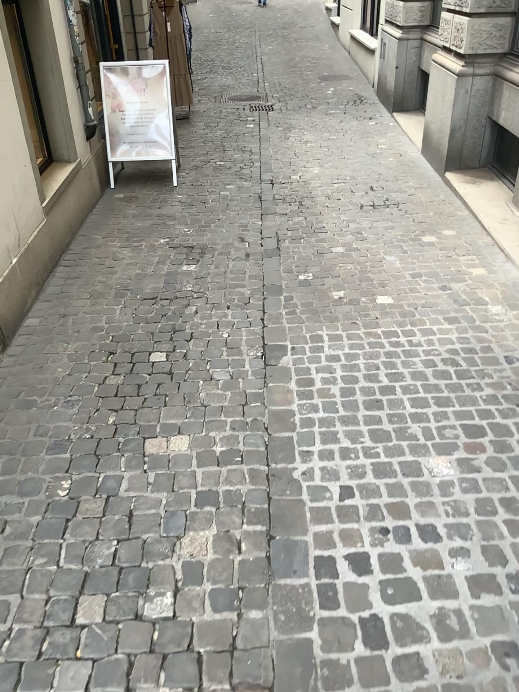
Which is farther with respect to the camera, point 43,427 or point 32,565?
point 43,427

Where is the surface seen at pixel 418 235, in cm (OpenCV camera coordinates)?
(124, -80, 445)

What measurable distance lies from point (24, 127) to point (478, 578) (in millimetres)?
3666

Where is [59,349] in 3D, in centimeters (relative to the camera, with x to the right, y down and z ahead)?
(-107, 5, 308)

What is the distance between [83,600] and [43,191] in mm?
2994

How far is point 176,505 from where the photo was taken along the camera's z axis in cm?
213

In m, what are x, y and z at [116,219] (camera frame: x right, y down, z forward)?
(-1.19, -1.00, 4.80)

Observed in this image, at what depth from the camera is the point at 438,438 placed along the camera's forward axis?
2.38m

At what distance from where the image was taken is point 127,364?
9.66 ft

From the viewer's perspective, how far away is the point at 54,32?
4309 millimetres

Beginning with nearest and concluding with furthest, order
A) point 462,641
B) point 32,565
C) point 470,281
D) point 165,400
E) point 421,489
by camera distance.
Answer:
point 462,641, point 32,565, point 421,489, point 165,400, point 470,281

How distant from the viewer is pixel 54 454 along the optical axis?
2.36 meters

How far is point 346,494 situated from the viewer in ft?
7.04

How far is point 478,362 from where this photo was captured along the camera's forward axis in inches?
111

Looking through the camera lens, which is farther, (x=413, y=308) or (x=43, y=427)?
(x=413, y=308)

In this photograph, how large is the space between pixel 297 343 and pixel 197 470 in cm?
104

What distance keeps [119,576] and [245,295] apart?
6.74ft

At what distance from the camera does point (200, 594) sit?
1.80 m

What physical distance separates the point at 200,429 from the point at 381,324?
1277mm

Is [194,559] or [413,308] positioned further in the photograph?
[413,308]

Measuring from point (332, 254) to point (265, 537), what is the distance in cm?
253

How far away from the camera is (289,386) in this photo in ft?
9.01

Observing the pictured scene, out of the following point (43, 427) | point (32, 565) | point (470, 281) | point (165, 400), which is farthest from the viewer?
point (470, 281)
